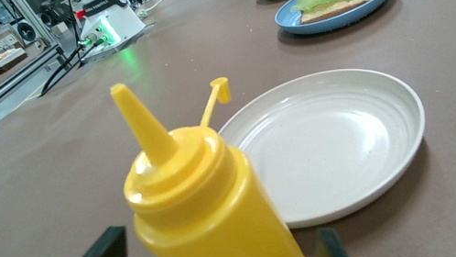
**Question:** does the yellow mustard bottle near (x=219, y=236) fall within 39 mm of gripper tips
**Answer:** no

